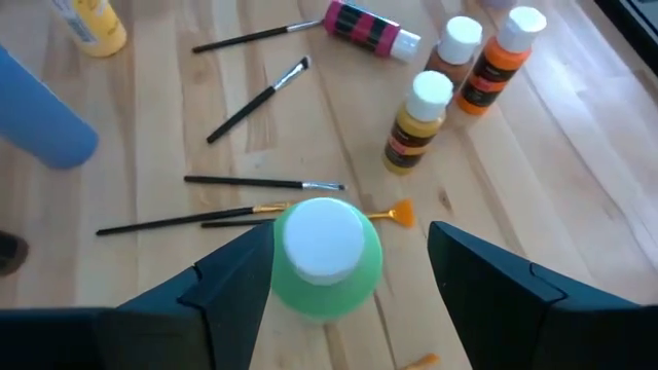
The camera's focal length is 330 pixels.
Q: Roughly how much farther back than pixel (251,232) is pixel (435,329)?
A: about 15.5 centimeters
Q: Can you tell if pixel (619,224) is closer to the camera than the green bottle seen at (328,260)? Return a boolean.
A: false
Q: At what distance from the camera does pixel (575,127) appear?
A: about 32.5 centimeters
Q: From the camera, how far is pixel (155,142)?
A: about 31.0 centimeters
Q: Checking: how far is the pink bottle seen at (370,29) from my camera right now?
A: about 33.4 centimeters
